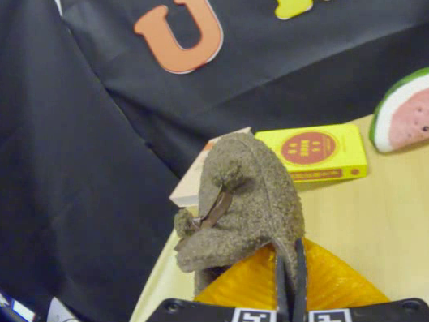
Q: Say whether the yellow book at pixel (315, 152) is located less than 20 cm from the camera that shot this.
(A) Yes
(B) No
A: (B) No
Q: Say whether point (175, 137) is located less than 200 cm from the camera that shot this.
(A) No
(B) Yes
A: (B) Yes
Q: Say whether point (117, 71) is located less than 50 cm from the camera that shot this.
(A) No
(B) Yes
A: (A) No
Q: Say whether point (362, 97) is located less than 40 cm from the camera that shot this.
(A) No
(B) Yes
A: (A) No
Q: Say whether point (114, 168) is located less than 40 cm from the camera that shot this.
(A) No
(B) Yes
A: (A) No
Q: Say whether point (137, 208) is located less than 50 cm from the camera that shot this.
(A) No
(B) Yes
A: (A) No
